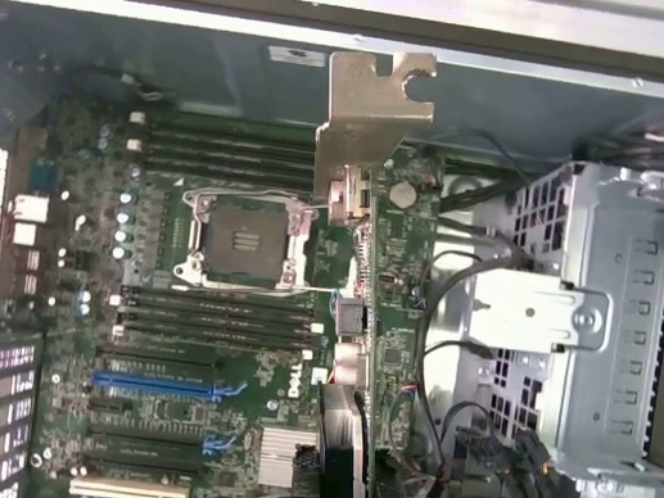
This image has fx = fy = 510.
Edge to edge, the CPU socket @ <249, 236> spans 8.7 centimetres.
